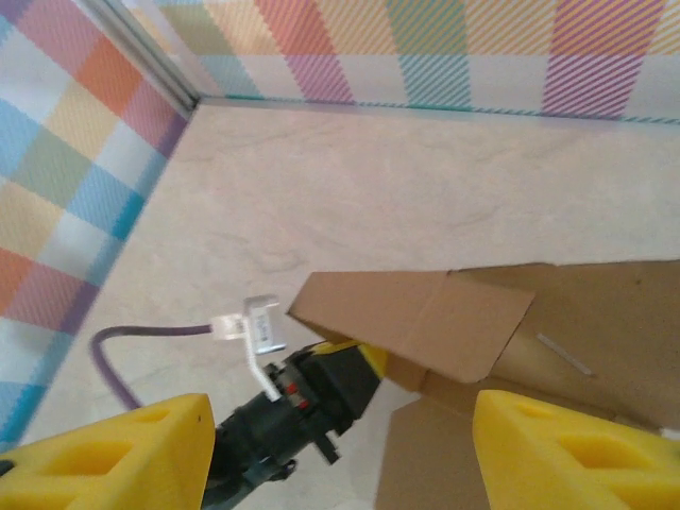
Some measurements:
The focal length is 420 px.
**How far must you still advance to be level with the box at x=594, y=340?**
about 52mm

**what's the side-to-side gap from the fingers to the box at x=594, y=340**
right by 91mm

